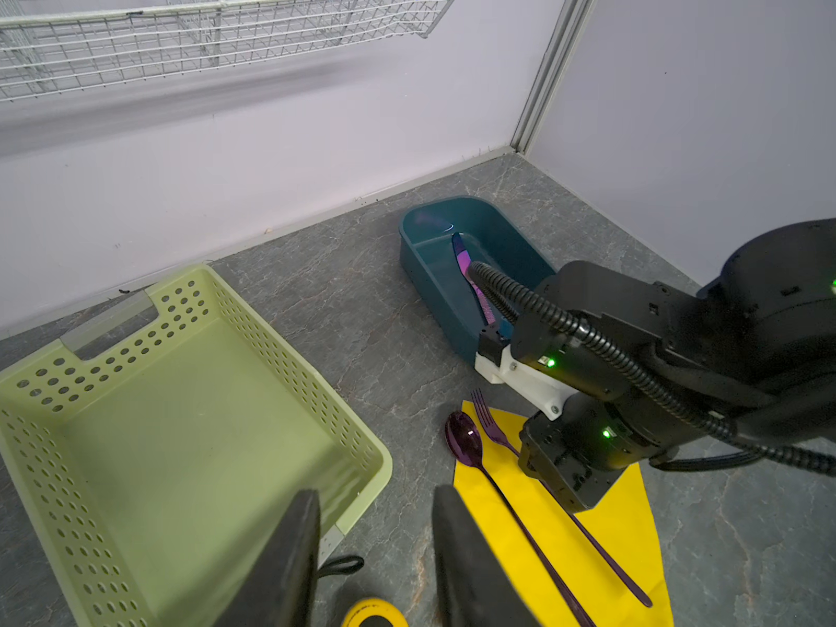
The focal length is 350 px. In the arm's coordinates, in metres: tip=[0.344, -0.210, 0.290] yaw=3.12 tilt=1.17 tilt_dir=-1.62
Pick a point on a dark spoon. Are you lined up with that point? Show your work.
Dark spoon: pixel (459, 429)
Going straight down, the gripper lands at: (345, 593)
Offset right in the image ~ 0.114 m
Offset up in the image ~ 0.126 m
Image right, in the arm's axes = (cos(yaw), sin(yaw)) = (cos(3.12), sin(3.12)) = (-1.000, 0.022)
Image up, in the arm's axes = (-sin(yaw), cos(yaw)) = (-0.022, -1.000)
Move = offset right * image right + offset up * image up = 0.114 * (-1.000, 0.022) + 0.126 * (-0.022, -1.000) = (-0.117, -0.123) m
Goal = tip + move = (0.344, -0.210) + (-0.117, -0.123) = (0.227, -0.333) m
Distance to move = sqrt((-0.117)**2 + (-0.123)**2) = 0.170 m
Lined up (within 0.02 m)? 0.170 >= 0.02, so no
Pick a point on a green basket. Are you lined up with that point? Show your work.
Green basket: pixel (163, 442)
Going straight down, the gripper lands at: (345, 593)
Offset right in the image ~ -0.190 m
Offset up in the image ~ 0.115 m
Image right, in the arm's axes = (cos(yaw), sin(yaw)) = (cos(3.12), sin(3.12)) = (-1.000, 0.022)
Image up, in the arm's axes = (-sin(yaw), cos(yaw)) = (-0.022, -1.000)
Move = offset right * image right + offset up * image up = -0.190 * (-1.000, 0.022) + 0.115 * (-0.022, -1.000) = (0.187, -0.119) m
Goal = tip + move = (0.344, -0.210) + (0.187, -0.119) = (0.531, -0.329) m
Distance to move = sqrt(0.187**2 + (-0.119)**2) = 0.222 m
Lined up (within 0.02 m)? 0.222 >= 0.02, so no
